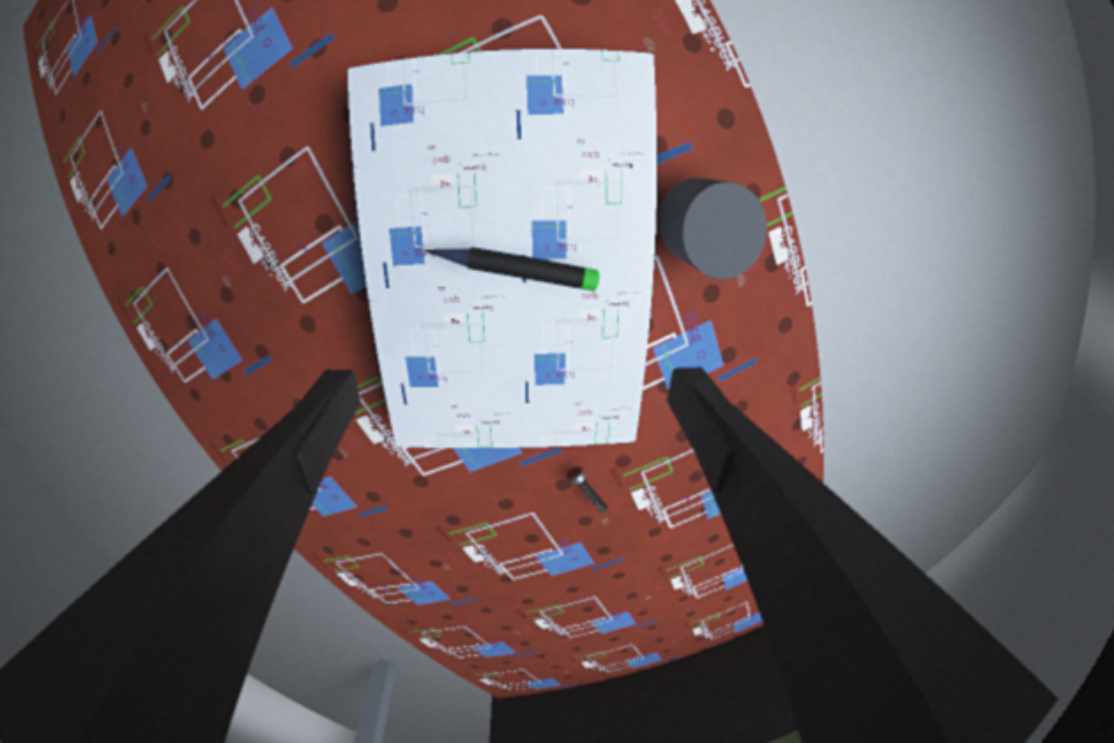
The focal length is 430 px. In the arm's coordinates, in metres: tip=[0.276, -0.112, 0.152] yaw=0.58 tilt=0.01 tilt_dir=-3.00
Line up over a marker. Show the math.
Marker: pixel (522, 268)
Going straight down, the gripper lands at: (515, 274)
Error right in the image ≈ 0.004 m
Error up in the image ≈ 0.004 m
Image right, in the arm's axes = (cos(yaw), sin(yaw)) = (cos(0.58), sin(0.58)) = (0.836, 0.548)
Image up, in the arm's axes = (-sin(yaw), cos(yaw)) = (-0.548, 0.836)
Move = error right × image right + error up × image up = 0.004 × (0.836, 0.548) + 0.004 × (-0.548, 0.836) = (0.001, 0.006) m
New position = tip + move = (0.276, -0.112) + (0.001, 0.006) = (0.277, -0.106) m
Length of the move = √(0.001² + 0.006²) = 0.006 m
Lined up to begin with (within 0.02 m)? 0.006 < 0.02, so yes
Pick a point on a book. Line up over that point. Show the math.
Book: pixel (515, 191)
Going straight down, the gripper lands at: (515, 274)
Error right in the image ≈ 0.000 m
Error up in the image ≈ 0.043 m
Image right, in the arm's axes = (cos(yaw), sin(yaw)) = (cos(0.58), sin(0.58)) = (0.836, 0.548)
Image up, in the arm's axes = (-sin(yaw), cos(yaw)) = (-0.548, 0.836)
Move = error right × image right + error up × image up = 0.000 × (0.836, 0.548) + 0.043 × (-0.548, 0.836) = (-0.024, 0.036) m
New position = tip + move = (0.276, -0.112) + (-0.024, 0.036) = (0.252, -0.076) m
Length of the move = √((-0.024)² + 0.036²) = 0.043 m
Lined up to begin with (within 0.02 m)? 0.043 ≥ 0.02, so no
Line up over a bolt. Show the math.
Bolt: pixel (579, 478)
Going straight down, the gripper lands at: (515, 274)
Error right in the image ≈ 0.050 m
Error up in the image ≈ -0.172 m
Image right, in the arm's axes = (cos(yaw), sin(yaw)) = (cos(0.58), sin(0.58)) = (0.836, 0.548)
Image up, in the arm's axes = (-sin(yaw), cos(yaw)) = (-0.548, 0.836)
Move = error right × image right + error up × image up = 0.050 × (0.836, 0.548) + (-0.172) × (-0.548, 0.836) = (0.136, -0.116) m
New position = tip + move = (0.276, -0.112) + (0.136, -0.116) = (0.412, -0.228) m
Length of the move = √(0.136² + (-0.116)²) = 0.179 m
Lined up to begin with (within 0.02 m)? 0.179 ≥ 0.02, so no
